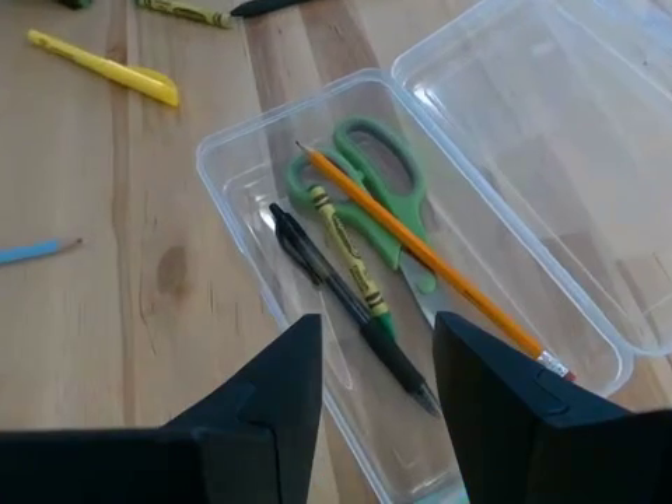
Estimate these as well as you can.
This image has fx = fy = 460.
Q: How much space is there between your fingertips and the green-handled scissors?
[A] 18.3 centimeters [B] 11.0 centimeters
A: A
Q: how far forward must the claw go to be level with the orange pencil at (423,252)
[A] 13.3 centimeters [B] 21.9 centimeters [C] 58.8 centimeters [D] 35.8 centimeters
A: A
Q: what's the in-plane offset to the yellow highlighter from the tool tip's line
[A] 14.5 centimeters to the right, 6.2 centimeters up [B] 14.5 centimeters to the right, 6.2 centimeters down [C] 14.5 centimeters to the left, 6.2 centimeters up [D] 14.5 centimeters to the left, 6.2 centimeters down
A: C
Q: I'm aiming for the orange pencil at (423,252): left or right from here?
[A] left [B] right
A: B
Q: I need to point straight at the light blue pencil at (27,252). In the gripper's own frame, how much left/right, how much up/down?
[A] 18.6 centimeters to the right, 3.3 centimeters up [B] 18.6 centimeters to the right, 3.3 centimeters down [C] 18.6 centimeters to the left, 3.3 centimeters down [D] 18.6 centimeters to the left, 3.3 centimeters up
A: C
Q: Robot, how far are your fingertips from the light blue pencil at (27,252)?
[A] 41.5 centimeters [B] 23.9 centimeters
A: B
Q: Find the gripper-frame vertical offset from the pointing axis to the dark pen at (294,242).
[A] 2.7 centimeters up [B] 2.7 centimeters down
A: B
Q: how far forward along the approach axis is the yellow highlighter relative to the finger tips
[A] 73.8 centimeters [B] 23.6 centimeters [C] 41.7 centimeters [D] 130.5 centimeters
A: B
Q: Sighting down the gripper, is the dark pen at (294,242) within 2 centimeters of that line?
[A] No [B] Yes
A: A
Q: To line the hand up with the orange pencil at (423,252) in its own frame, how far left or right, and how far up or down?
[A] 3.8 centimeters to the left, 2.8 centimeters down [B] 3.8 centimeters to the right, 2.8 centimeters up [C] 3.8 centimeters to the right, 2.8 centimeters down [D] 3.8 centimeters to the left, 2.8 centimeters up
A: C
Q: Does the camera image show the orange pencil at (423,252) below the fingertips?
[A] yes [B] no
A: B
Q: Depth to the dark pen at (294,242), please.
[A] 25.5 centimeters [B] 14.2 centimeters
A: A
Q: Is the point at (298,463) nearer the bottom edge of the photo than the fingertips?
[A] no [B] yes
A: B
